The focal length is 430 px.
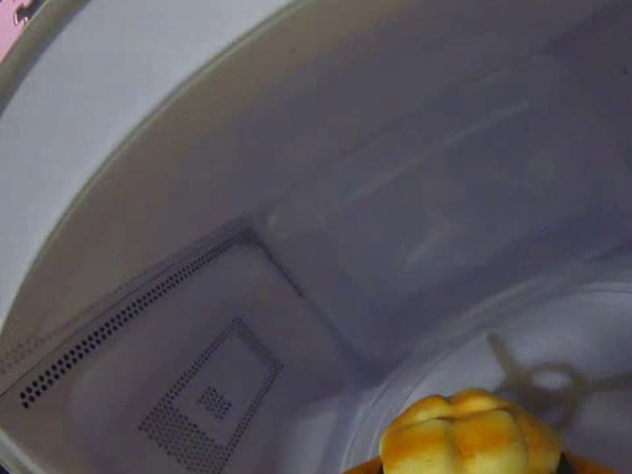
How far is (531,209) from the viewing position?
246 millimetres

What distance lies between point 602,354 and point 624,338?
0.049 ft

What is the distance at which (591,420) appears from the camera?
13.5cm

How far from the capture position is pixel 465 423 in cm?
11.1

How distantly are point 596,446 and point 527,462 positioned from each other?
0.059 metres

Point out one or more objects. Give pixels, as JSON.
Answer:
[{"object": "open microwave", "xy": [465, 130]}]

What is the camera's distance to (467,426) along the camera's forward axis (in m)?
0.109

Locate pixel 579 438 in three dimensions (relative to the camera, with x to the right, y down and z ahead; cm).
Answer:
(10.0, 9.3, 13.1)

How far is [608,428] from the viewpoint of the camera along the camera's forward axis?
0.125 metres

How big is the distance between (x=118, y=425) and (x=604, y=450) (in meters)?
0.197

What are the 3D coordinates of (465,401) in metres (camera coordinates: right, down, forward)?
(0.045, 0.060, 0.121)

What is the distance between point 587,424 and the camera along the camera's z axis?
5.30 inches

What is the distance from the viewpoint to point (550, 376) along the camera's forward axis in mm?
173

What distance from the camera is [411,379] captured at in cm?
24.3

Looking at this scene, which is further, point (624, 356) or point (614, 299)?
point (614, 299)

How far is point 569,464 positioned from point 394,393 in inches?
5.88
